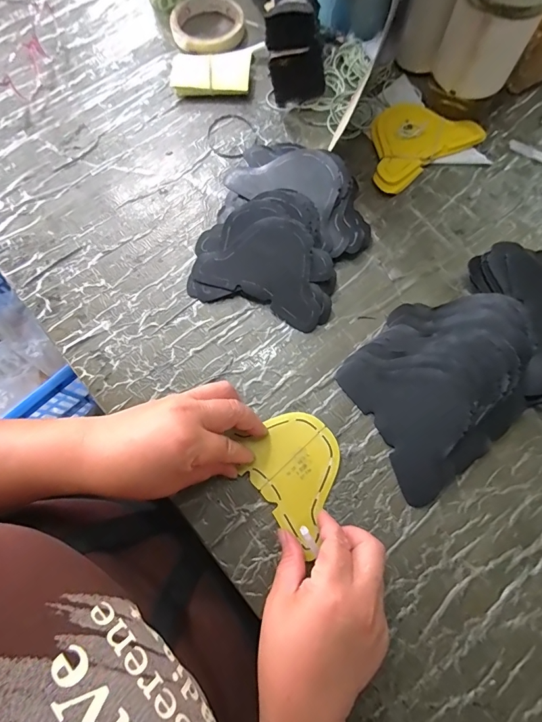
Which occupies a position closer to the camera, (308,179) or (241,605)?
(241,605)

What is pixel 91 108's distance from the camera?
0.459 meters

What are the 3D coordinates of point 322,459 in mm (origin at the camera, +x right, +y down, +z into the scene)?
(45, 87, 331)

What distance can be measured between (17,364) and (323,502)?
0.767m

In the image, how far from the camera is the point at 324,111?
0.449 metres

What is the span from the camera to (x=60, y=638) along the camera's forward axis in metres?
0.194

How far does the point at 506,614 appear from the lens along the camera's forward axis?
0.295m

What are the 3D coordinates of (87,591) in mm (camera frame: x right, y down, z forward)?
(-107, 135, 221)

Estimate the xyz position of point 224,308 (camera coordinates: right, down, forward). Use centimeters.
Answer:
(-4.7, -5.3, 38.1)

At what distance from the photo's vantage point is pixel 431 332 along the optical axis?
14.12 inches

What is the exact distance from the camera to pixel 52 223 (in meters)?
0.411

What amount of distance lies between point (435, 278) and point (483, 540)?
24.5 centimetres

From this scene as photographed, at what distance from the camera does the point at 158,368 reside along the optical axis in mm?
360

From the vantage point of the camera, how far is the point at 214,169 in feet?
1.419

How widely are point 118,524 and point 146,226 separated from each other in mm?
300

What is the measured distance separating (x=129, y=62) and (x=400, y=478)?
0.589 m

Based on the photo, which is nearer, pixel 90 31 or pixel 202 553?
pixel 202 553

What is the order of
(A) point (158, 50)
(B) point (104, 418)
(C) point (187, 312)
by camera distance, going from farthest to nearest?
(A) point (158, 50)
(C) point (187, 312)
(B) point (104, 418)

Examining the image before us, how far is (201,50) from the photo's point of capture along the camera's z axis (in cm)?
47.0

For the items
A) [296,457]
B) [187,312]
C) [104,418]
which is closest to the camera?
[104,418]

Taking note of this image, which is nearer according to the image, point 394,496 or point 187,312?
point 394,496

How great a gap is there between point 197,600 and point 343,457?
17.3 centimetres

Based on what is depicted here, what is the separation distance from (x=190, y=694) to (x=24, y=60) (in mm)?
668
